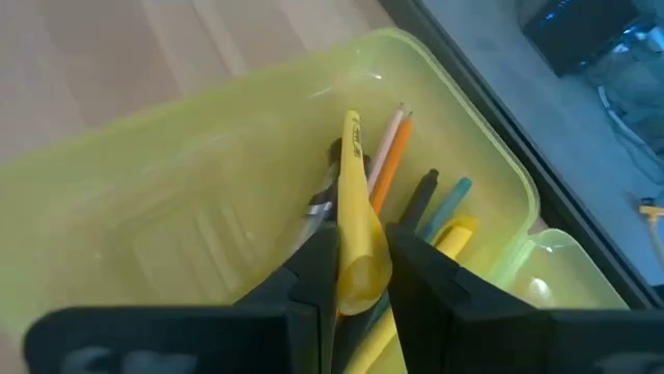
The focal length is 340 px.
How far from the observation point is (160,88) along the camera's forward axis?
0.18m

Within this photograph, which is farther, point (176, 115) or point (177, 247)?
point (176, 115)

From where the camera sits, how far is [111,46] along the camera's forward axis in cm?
17.9

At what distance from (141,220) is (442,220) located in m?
0.15

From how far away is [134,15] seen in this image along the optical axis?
0.19 meters

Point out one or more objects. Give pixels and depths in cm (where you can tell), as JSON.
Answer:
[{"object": "orange pencil", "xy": [390, 165]}, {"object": "yellow marker", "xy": [358, 208], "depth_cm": 10.5}]

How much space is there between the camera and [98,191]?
144mm

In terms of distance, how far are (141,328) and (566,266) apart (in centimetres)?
23.3

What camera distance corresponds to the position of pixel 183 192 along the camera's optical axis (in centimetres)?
15.6

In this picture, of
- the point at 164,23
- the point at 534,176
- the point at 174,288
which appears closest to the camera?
the point at 174,288

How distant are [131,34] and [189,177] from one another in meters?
0.10

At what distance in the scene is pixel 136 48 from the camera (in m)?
0.18

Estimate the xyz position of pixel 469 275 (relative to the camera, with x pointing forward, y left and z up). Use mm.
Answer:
(71, -30, -19)

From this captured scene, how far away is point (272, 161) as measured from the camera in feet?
0.59

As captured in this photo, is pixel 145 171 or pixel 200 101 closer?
pixel 145 171

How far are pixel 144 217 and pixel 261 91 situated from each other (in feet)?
0.32

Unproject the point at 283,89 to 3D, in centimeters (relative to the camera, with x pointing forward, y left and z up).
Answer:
(20.6, 2.9, 5.9)

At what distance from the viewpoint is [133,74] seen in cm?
17.6
